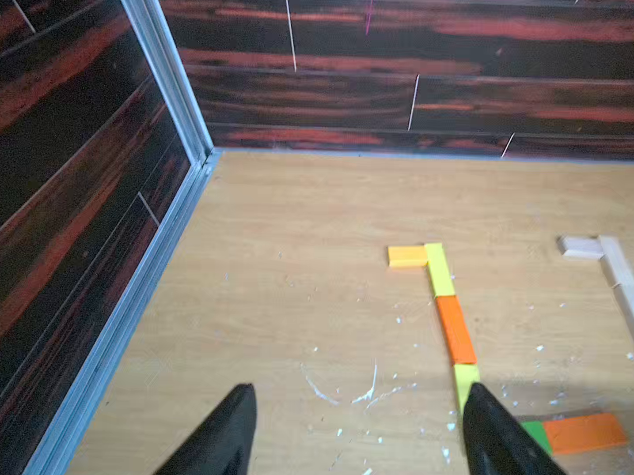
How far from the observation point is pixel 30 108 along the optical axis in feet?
1.177

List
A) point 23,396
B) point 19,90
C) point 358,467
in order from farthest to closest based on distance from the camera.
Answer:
1. point 23,396
2. point 19,90
3. point 358,467

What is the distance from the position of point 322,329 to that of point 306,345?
28 mm

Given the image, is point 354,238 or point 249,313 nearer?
point 249,313

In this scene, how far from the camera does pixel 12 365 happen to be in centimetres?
36.7

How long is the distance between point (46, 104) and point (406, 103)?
1.676ft

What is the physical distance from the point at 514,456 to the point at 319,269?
40.3 centimetres

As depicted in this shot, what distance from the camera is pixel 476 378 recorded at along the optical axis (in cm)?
34.7

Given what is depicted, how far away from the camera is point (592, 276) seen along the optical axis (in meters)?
0.413

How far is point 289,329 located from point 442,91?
46.5 centimetres

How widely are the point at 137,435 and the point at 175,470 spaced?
14.56 inches

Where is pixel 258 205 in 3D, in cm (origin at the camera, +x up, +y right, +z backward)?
(5.4, -10.2, -55.8)

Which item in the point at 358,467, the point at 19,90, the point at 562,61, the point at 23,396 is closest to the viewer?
the point at 358,467

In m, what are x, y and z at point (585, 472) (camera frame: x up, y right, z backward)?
(-0.233, 0.283, -0.285)

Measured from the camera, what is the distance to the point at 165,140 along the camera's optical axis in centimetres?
57.8

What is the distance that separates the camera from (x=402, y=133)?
0.589 metres

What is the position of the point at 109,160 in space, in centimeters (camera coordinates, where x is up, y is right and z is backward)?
(10.6, -29.4, -46.7)

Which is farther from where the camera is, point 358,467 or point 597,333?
point 597,333

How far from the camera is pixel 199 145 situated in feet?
2.121

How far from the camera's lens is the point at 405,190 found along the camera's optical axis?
554 mm

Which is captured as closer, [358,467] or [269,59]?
[358,467]

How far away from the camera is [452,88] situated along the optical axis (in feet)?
1.673

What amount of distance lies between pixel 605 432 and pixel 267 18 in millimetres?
680
